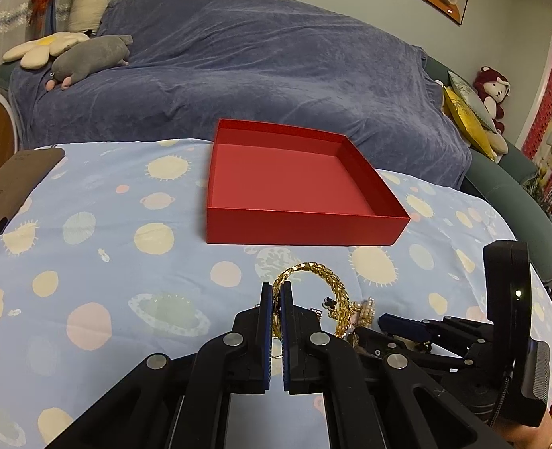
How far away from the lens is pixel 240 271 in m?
0.235

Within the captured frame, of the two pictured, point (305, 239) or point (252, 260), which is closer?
point (252, 260)

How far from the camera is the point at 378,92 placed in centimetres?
106.9

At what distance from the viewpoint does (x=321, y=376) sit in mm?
66

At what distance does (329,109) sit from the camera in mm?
810

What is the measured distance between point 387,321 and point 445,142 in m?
1.157

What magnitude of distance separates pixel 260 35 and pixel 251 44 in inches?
2.81

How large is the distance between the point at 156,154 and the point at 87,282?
0.238 metres

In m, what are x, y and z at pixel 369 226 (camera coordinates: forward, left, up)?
(0.271, -0.108, -0.002)

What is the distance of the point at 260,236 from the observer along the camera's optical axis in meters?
0.255

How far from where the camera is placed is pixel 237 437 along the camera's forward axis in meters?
0.124

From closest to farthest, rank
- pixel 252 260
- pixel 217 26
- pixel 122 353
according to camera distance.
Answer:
pixel 122 353
pixel 252 260
pixel 217 26

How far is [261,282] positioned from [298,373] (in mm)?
165

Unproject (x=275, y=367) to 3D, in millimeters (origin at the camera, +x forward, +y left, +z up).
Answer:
(173, 1, -113)

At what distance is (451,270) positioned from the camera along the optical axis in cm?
29.8

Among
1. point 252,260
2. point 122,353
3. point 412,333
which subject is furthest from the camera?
point 252,260

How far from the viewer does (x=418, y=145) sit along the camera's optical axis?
90.3 centimetres

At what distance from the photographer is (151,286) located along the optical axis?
0.199m

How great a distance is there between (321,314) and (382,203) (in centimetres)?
19.7

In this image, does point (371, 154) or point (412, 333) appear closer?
point (412, 333)

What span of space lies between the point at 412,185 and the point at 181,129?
2.337 ft

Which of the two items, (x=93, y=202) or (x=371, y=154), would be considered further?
(x=371, y=154)

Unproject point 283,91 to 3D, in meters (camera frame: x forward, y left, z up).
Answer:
(0.790, -0.026, 0.471)
